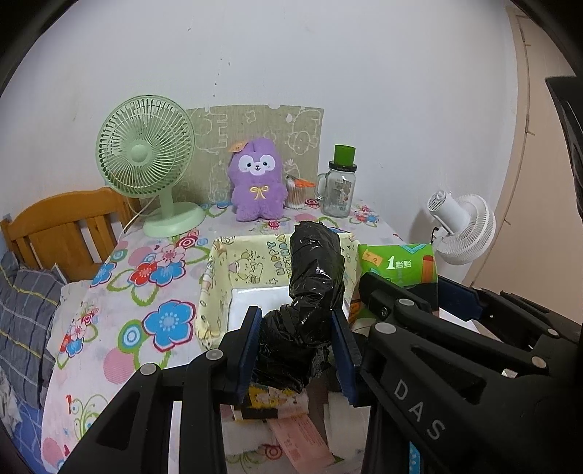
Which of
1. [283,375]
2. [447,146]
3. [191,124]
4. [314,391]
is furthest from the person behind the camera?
[447,146]

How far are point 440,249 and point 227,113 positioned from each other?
2.705 feet

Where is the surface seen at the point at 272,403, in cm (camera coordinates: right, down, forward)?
(-2.0, 13.6, 17.2)

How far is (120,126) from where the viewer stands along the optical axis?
26.8 cm

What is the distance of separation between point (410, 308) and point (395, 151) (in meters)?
0.736

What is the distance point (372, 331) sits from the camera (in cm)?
6.3

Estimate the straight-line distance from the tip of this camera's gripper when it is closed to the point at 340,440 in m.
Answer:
0.146

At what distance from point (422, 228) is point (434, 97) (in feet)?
1.811

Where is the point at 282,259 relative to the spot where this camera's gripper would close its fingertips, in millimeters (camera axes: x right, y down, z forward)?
(-16, -28, 179)

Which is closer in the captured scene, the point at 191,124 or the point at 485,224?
the point at 191,124

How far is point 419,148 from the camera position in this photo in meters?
0.643

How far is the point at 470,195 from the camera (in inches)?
25.15

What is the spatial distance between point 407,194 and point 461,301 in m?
0.769

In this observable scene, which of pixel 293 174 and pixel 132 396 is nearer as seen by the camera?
pixel 132 396

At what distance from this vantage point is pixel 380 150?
632mm

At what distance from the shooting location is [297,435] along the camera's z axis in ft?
0.541

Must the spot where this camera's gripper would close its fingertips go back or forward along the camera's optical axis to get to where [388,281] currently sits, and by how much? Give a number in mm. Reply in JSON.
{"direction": "back", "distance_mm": 19}

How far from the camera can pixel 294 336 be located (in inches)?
3.58

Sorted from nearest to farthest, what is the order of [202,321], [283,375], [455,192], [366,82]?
[283,375]
[202,321]
[366,82]
[455,192]

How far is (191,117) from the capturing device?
47.2cm

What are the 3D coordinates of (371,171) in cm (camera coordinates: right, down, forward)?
(25.4, -27.2, 67.1)

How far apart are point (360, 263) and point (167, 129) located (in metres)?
0.398

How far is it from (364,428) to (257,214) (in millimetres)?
478

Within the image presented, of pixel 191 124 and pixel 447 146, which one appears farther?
pixel 447 146

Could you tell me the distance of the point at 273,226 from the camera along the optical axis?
1.700ft

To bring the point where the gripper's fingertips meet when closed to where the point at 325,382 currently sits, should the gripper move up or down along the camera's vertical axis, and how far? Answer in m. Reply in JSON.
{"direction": "down", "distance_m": 0.103}

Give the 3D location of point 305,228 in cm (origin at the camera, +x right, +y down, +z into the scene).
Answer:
(0.7, -1.5, 13.0)
